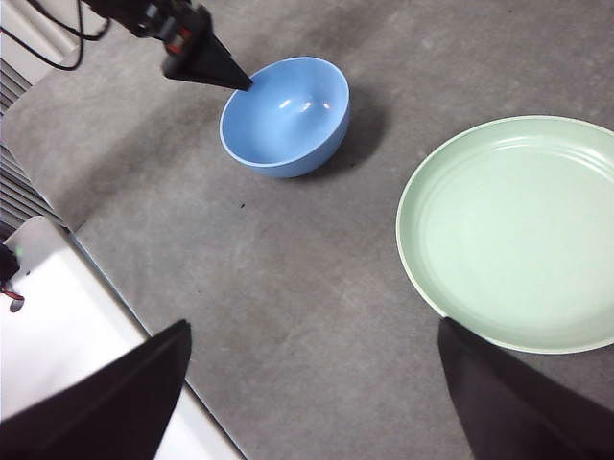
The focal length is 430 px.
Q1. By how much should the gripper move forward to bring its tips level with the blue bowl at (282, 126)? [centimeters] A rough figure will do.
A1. roughly 38 centimeters

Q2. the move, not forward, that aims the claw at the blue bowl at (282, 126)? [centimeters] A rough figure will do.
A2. left 4 centimeters and up 0 centimeters

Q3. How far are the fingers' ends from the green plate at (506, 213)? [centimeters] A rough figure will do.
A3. roughly 28 centimeters

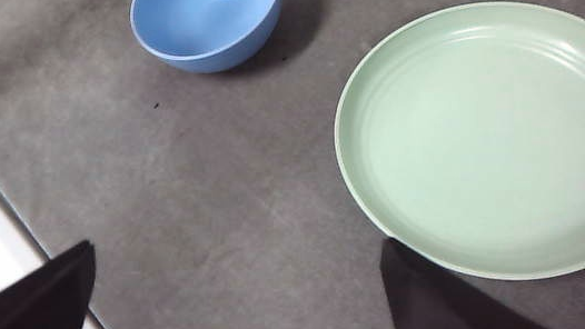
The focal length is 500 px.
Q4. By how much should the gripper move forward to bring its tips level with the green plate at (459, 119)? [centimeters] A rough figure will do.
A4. roughly 23 centimeters

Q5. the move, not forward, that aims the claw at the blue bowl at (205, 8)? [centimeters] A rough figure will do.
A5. left 3 centimeters and up 1 centimeter

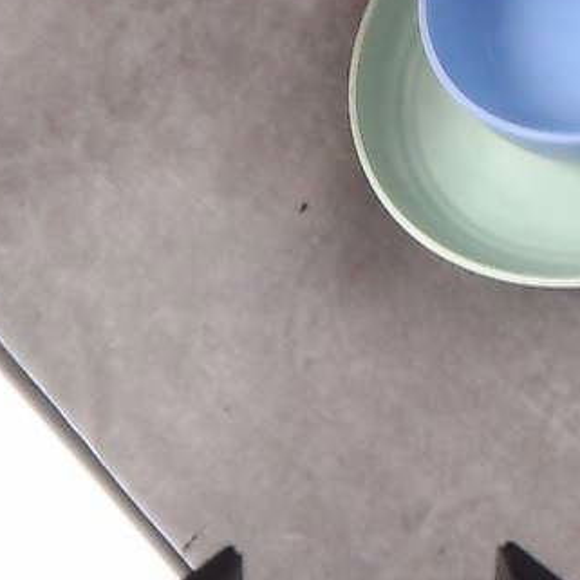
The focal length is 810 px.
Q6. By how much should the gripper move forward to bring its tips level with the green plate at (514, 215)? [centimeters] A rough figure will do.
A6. roughly 22 centimeters

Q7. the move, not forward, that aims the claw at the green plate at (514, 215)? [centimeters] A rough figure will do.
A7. right 6 centimeters and up 1 centimeter

